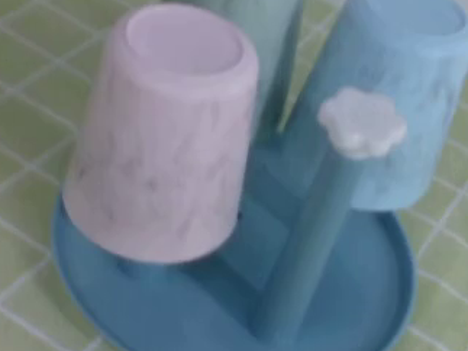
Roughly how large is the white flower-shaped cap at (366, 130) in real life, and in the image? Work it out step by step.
Actual size ≈ 3.1 cm
Endpoints: (339, 90), (384, 155)
Size in the image = √((384 − 339)² + (155 − 90)²) = 79 px
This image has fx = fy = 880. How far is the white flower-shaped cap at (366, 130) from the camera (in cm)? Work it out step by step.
Distance from the camera = focal length × actual size ÷ size in the image = 880 × 3.1 ÷ 79 = 34.5 cm
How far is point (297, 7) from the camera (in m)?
0.39
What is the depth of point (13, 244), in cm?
42.2
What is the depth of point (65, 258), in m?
0.42
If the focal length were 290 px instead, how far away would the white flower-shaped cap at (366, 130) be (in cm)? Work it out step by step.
Distance from the camera = focal length × actual size ÷ size in the image = 290 × 3.1 ÷ 79 = 11.4 cm
